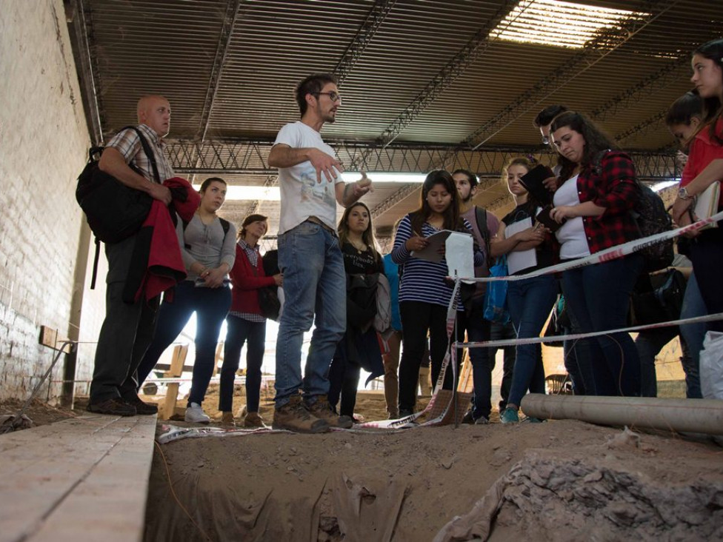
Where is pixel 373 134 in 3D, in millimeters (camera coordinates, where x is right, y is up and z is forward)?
(225, 2510, 11686)

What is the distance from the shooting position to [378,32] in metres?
8.34

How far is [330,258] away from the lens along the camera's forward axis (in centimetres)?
303

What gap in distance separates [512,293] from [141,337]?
191 centimetres

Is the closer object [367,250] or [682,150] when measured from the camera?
[682,150]

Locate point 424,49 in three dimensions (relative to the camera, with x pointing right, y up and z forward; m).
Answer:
(0.88, 3.08, 8.83)

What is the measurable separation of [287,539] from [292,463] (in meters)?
0.30

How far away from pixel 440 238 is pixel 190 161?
9.63m

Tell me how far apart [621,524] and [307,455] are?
131cm

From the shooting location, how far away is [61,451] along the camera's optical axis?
152 centimetres

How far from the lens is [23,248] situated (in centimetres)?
525

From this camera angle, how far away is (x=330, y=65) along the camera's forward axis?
913cm

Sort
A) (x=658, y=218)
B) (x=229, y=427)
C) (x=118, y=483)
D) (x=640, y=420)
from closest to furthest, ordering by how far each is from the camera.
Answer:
(x=118, y=483), (x=640, y=420), (x=658, y=218), (x=229, y=427)

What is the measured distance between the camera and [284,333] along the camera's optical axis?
2840 mm

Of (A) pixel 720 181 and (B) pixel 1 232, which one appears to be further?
(B) pixel 1 232

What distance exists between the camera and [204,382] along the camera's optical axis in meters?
4.00

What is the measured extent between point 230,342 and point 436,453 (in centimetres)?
206

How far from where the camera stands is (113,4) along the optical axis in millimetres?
7368

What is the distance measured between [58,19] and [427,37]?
15.0 ft

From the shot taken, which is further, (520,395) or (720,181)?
(520,395)

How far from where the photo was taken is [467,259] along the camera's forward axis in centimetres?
317

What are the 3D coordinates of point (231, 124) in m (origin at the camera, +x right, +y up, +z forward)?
(-2.24, 2.52, 10.98)

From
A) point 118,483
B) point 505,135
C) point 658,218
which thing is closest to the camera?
point 118,483
